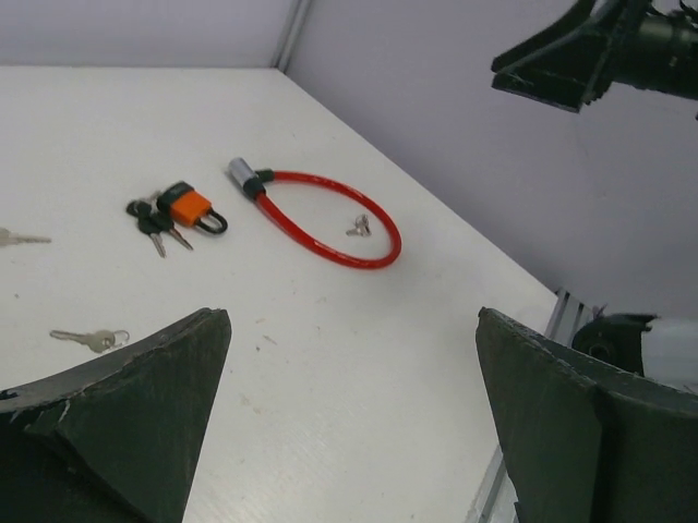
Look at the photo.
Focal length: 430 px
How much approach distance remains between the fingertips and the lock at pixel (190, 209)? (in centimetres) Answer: 24.8 centimetres
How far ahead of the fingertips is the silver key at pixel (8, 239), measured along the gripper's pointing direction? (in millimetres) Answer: 157 millimetres
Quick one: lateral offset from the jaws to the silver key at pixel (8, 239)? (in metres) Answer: 0.287 metres to the left
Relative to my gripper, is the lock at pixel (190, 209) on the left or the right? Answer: left
